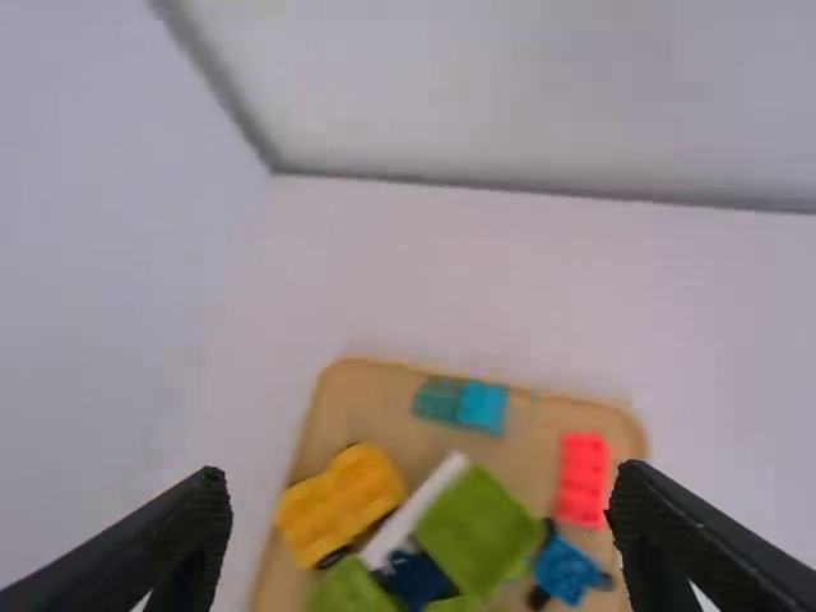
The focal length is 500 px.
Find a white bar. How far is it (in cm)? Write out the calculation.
Location: (421, 511)
Endpoints: (367, 564), (467, 457)
Apparent span = √((467 − 367)² + (564 − 457)²) = 146 px
Real span ≈ 9.9 cm
Distance from the camera = focal length × real span / apparent span = 500 × 9.9 / 146 = 33.9 cm
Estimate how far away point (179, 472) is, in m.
0.436
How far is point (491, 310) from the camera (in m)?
0.440
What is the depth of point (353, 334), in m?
0.458
